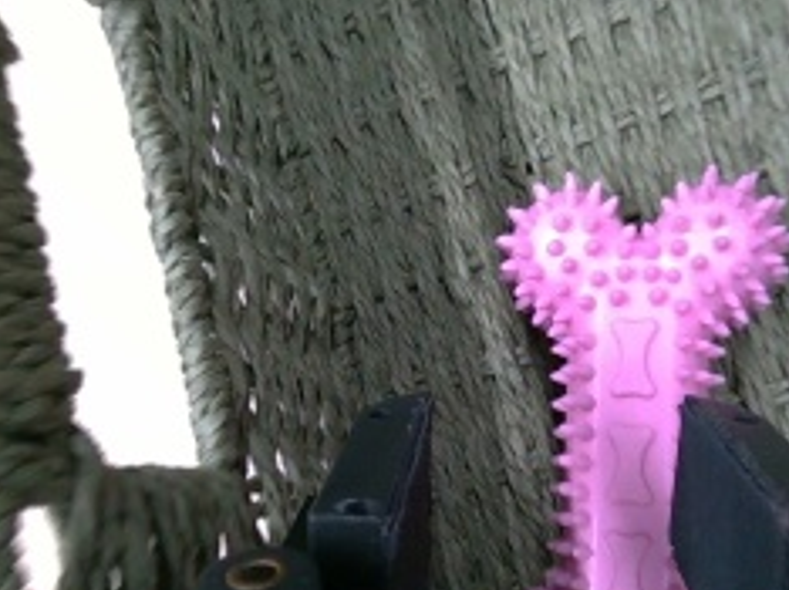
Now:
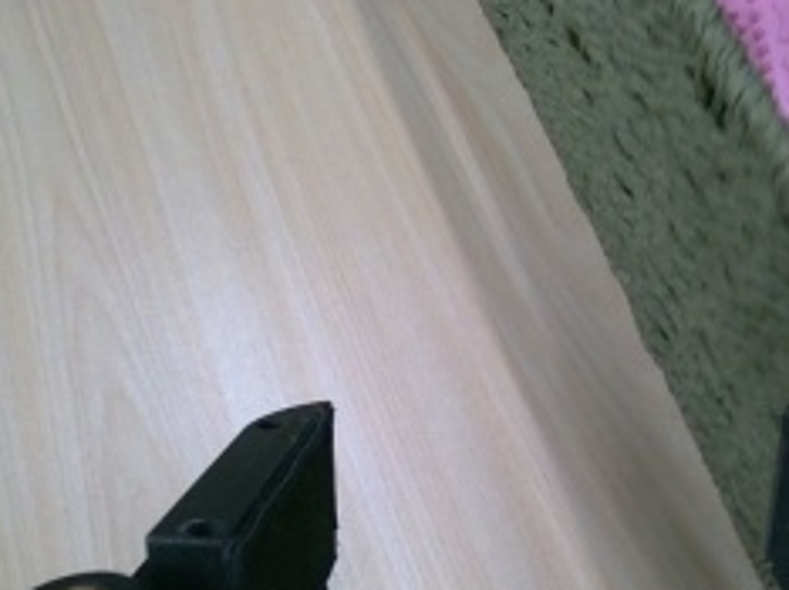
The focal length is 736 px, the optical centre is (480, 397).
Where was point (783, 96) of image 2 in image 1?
[598, 486]
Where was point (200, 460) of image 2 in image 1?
out of view
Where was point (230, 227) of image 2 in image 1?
out of view
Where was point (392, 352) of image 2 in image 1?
out of view
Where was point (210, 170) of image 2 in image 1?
out of view
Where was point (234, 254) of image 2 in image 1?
out of view
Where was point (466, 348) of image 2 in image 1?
out of view
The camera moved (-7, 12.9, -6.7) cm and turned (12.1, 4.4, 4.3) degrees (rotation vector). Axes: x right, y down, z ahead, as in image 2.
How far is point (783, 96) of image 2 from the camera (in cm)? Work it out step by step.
In image 1: (598, 486)
Lens distortion: small
Corrected for the turn = (598, 486) rotated by (-12.1, -4.4, -4.3) degrees = (557, 641)
Parallax in y = 641 − 96 = 545 px
Pixels from centre = 641 − 397 = 244 px
Depth = (focal length × move down − pixels from centre × move ahead) / parallax = (736 × 12.9 − 244 × (-6.7)) / 545 = (9494.4 − (-1634.8)) / 545 = 11129.2 / 545 = 20.4 cm
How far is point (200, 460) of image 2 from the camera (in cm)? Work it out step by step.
In image 1: out of view, so can't triangulate
Depth ≈ 24.0 cm
